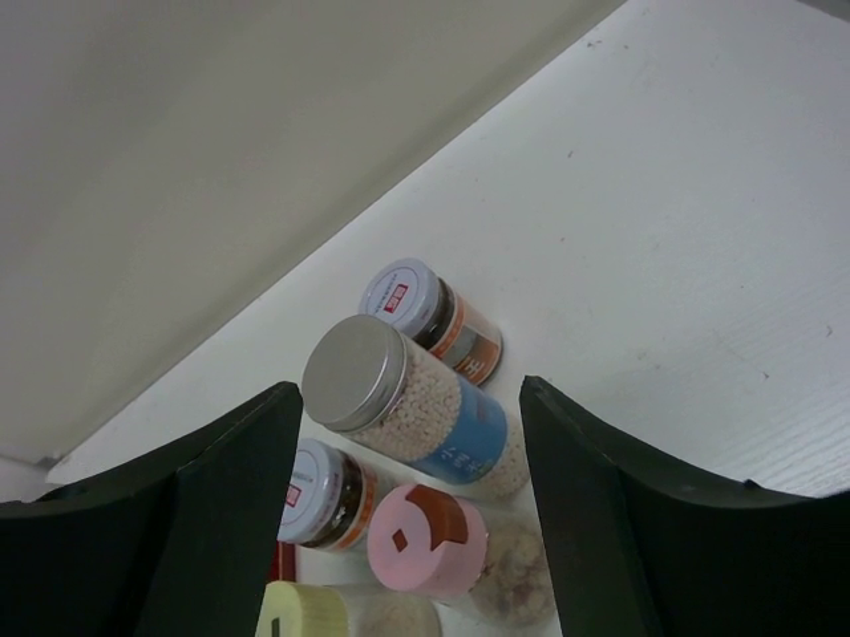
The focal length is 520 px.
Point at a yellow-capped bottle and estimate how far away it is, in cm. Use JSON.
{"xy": [312, 615], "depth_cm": 25.3}
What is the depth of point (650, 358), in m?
0.32
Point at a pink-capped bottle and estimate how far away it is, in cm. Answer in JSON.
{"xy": [425, 538], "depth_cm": 22.8}
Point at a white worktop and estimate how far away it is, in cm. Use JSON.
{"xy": [691, 239], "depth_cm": 33.8}
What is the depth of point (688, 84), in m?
0.40
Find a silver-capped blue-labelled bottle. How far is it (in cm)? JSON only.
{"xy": [360, 378], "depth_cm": 23.8}
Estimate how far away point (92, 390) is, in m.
0.77
